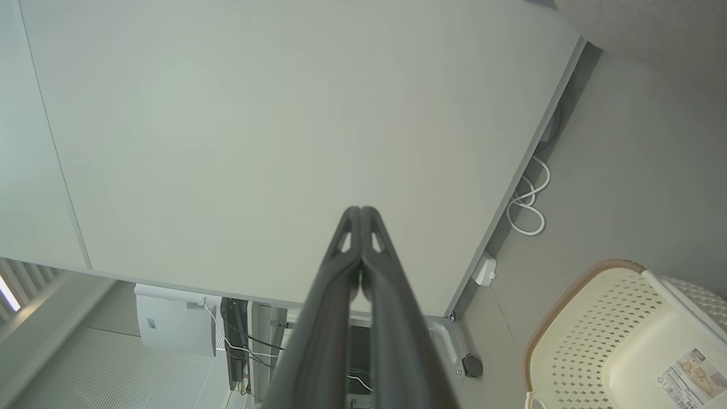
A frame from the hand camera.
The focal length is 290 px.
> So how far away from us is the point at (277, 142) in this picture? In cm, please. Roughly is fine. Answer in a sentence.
The point at (277, 142) has a depth from the camera of 67cm.
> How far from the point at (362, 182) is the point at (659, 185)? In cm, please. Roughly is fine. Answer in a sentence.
The estimated distance from the point at (362, 182) to the point at (659, 185) is 57cm.
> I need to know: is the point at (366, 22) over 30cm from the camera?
yes
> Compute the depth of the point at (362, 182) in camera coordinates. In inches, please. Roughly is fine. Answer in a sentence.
Seen from the camera, the point at (362, 182) lies at a depth of 29in.
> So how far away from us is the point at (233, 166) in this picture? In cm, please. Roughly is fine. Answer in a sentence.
In camera coordinates, the point at (233, 166) has a depth of 70cm.
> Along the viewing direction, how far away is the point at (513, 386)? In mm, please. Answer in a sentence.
In camera coordinates, the point at (513, 386) has a depth of 721mm.
